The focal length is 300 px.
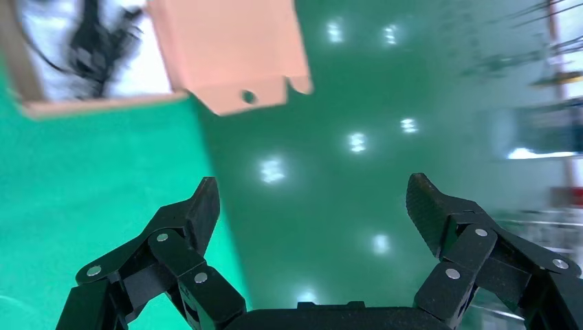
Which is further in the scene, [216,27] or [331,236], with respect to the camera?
[331,236]

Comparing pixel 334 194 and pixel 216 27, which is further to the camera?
pixel 334 194

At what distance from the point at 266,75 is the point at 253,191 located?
0.21 meters

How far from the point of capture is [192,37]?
43.0 centimetres

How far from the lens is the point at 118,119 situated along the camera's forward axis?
0.41 meters

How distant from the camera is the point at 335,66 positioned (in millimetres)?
723

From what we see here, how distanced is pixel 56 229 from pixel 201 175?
0.20 m

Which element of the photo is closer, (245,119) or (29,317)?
(29,317)

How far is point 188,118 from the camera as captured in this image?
0.48m

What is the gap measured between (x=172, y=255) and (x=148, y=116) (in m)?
0.41

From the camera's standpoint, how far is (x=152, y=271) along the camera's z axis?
9.7 centimetres

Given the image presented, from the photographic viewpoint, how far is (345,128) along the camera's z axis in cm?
74.6

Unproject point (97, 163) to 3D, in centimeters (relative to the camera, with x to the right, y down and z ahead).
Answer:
(-26.0, -0.6, 39.5)

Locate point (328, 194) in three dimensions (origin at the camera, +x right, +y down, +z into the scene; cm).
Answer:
(8.0, 6.0, 69.1)

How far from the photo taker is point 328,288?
2.207 ft

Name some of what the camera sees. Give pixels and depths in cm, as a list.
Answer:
- box (89,106): 39.1 cm

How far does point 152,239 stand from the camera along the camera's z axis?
0.10m

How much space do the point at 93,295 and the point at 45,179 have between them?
374mm
